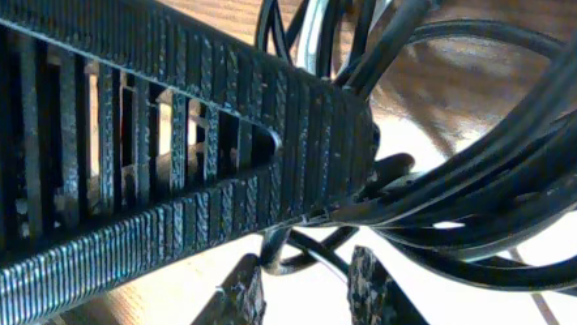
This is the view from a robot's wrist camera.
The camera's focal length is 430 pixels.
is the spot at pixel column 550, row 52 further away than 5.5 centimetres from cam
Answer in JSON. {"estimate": true}
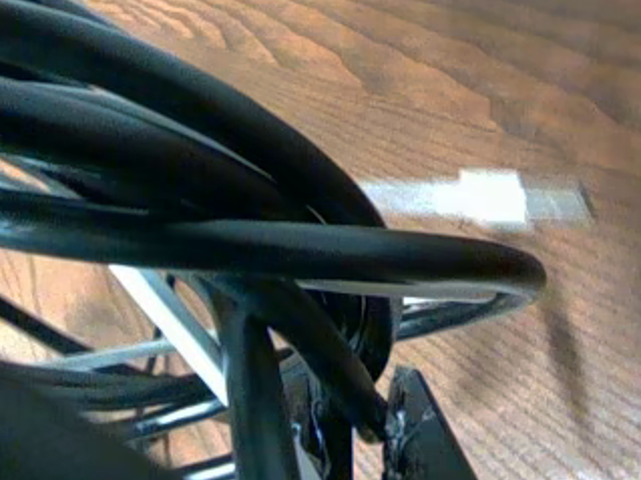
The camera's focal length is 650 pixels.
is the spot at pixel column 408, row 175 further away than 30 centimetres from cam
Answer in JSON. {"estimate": false}
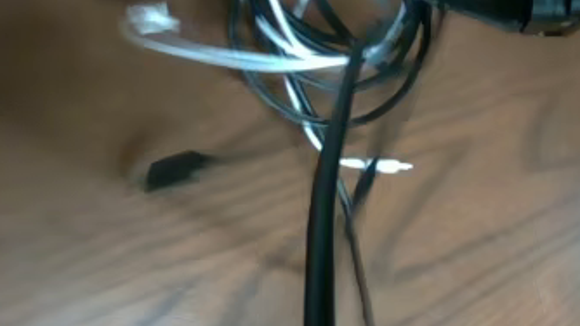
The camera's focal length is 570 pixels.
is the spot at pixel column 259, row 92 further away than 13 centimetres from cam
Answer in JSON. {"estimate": true}
